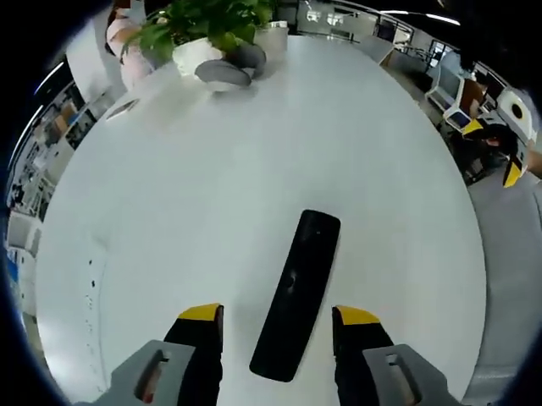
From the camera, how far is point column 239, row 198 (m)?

0.179

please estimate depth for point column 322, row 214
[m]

0.160

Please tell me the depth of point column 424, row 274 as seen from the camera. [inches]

5.7

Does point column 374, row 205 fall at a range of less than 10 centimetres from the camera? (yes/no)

no

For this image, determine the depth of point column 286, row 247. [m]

0.159

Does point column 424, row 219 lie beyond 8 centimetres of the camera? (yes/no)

yes

